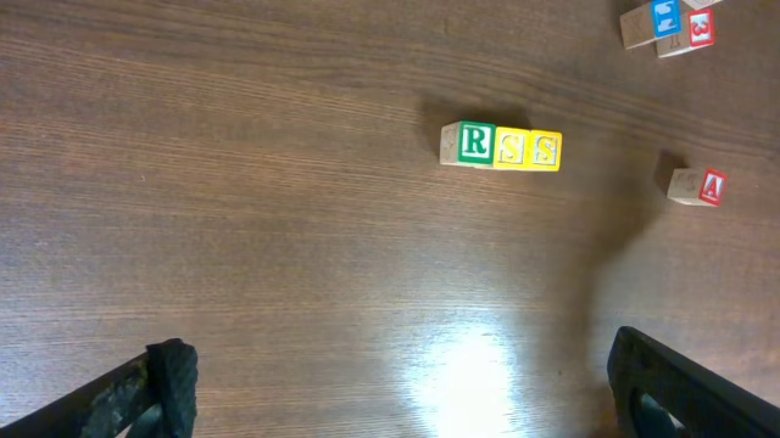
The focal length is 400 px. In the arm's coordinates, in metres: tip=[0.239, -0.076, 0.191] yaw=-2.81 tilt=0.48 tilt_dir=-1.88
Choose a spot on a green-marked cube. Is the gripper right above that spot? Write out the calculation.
Green-marked cube: pixel (467, 147)
Spot straight below the gripper: (305, 245)
Gap right in the picture ≈ 0.113 m
Gap up in the picture ≈ 0.072 m
Picture right, in the arm's axes = (cos(yaw), sin(yaw)) = (cos(-2.81), sin(-2.81)) = (-0.946, -0.326)
Picture up, in the arm's axes = (-sin(yaw), cos(yaw)) = (0.326, -0.946)
Move = gap right × picture right + gap up × picture up = 0.113 × (-0.946, -0.326) + 0.072 × (0.326, -0.946) = (-0.083, -0.105) m
Target = tip + move = (0.239, -0.076) + (-0.083, -0.105) = (0.156, -0.181) m
Length of the move = √((-0.083)² + (-0.105)²) = 0.134 m
Lined up (within 0.02 m)? 0.134 ≥ 0.02, so no
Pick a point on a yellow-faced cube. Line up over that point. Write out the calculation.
Yellow-faced cube: pixel (513, 139)
Spot straight below the gripper: (305, 245)
Gap right in the picture ≈ 0.151 m
Gap up in the picture ≈ 0.080 m
Picture right, in the arm's axes = (cos(yaw), sin(yaw)) = (cos(-2.81), sin(-2.81)) = (-0.946, -0.326)
Picture up, in the arm's axes = (-sin(yaw), cos(yaw)) = (0.326, -0.946)
Move = gap right × picture right + gap up × picture up = 0.151 × (-0.946, -0.326) + 0.080 × (0.326, -0.946) = (-0.117, -0.125) m
Target = tip + move = (0.239, -0.076) + (-0.117, -0.125) = (0.122, -0.201) m
Length of the move = √((-0.117)² + (-0.125)²) = 0.171 m
Lined up before moving (within 0.02 m)? 0.171 ≥ 0.02, so no
